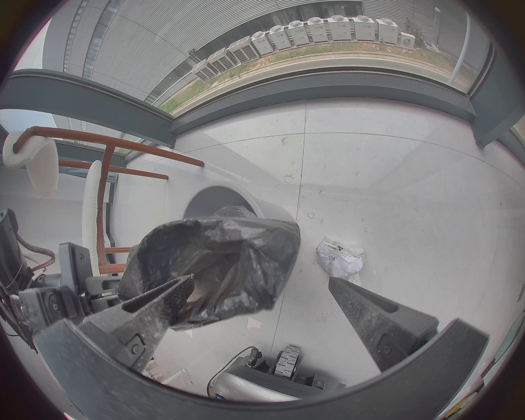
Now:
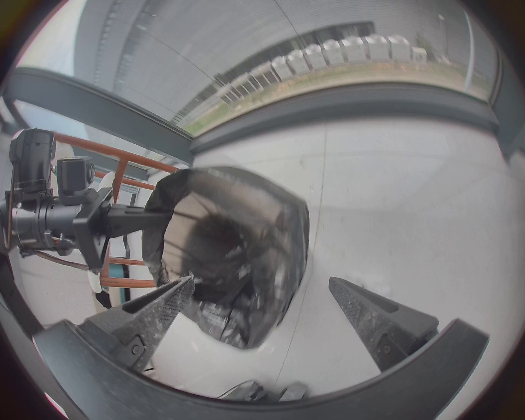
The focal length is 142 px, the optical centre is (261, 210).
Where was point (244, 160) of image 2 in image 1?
[227, 140]
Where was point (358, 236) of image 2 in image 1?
[334, 206]
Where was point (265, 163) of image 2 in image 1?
[248, 141]
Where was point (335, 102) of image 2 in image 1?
[315, 85]
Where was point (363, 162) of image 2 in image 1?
[339, 141]
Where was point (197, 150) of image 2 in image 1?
[178, 131]
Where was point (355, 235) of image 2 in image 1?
[332, 205]
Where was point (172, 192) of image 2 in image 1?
moved
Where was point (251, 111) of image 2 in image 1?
[233, 91]
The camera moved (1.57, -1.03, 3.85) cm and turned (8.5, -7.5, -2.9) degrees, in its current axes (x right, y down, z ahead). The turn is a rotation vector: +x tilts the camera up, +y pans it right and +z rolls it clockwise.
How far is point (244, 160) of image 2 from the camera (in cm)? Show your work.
Match in image 1: (227, 140)
Lens distortion: too large to triangulate
Depth by eye ≈ 55.8 cm
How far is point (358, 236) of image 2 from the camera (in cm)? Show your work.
Match in image 1: (334, 206)
Lens distortion: too large to triangulate
Depth by eye ≈ 29.1 cm
